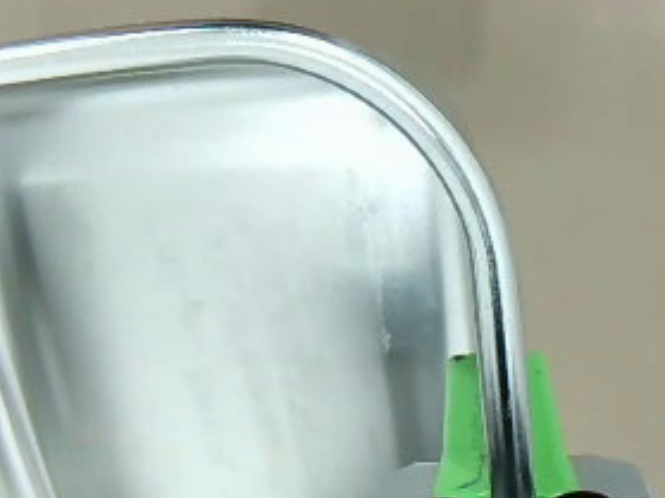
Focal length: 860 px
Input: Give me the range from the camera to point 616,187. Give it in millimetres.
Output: Depth: 335mm.
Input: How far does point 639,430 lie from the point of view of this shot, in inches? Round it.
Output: Estimated at 14in.
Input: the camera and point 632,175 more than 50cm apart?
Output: No
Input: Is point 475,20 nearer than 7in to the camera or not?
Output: No
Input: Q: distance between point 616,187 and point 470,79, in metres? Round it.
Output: Roughly 0.07m in a straight line.
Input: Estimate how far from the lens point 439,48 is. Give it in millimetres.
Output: Estimated at 340mm.
